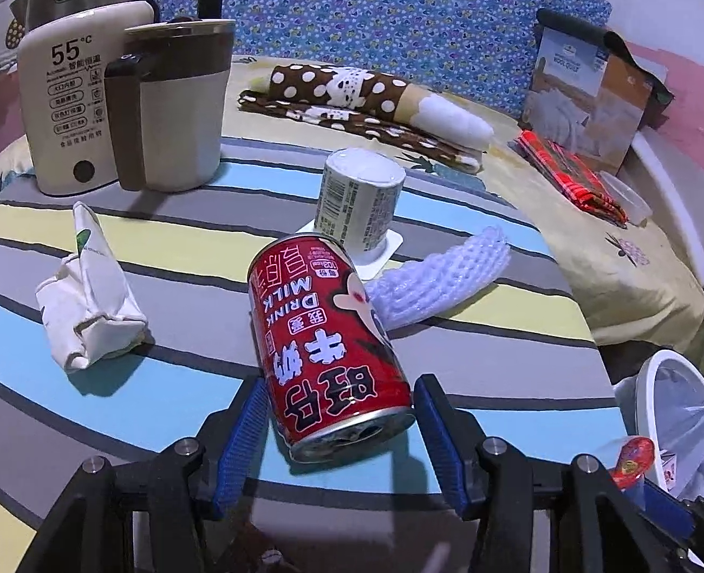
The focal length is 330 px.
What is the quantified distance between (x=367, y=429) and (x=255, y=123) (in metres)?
0.584

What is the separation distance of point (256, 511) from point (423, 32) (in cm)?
141.6

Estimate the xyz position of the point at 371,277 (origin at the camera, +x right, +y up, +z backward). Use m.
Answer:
(0.012, 0.006, -0.209)

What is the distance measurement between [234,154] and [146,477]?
0.984 ft

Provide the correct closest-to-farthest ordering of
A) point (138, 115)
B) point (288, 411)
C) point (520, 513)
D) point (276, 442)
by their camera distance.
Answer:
point (520, 513)
point (288, 411)
point (276, 442)
point (138, 115)

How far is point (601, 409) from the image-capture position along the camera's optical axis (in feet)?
0.556

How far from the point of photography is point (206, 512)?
5.8 cm

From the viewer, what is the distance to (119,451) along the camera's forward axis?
102 mm

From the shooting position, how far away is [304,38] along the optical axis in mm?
998

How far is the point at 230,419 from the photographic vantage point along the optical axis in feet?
0.286

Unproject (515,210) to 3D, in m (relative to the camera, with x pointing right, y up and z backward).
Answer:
(0.186, 0.087, -0.342)

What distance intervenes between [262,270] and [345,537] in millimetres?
114

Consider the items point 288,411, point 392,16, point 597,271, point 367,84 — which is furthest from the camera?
point 392,16

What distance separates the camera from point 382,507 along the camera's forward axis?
0.114m

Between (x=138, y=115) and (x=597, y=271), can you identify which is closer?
(x=138, y=115)

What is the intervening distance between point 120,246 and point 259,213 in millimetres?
104

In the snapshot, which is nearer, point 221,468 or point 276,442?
point 221,468

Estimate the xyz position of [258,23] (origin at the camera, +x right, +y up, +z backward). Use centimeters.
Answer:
(-34.4, 99.8, -93.1)

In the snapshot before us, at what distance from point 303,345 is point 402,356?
0.253ft

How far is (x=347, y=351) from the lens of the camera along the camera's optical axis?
108 mm

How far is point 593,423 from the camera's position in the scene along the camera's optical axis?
0.160 metres

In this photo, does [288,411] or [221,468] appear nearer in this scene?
[221,468]

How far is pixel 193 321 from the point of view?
0.516ft
